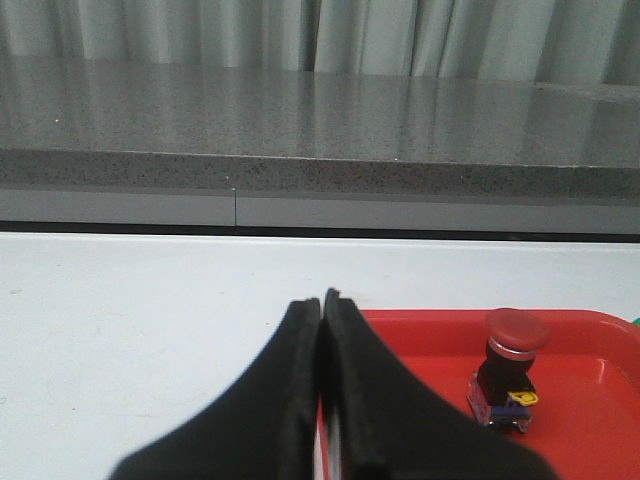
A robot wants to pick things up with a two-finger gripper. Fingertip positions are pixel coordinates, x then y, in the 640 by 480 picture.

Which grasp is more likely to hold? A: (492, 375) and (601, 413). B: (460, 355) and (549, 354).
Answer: B

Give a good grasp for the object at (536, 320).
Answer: [[459, 348], [559, 383]]

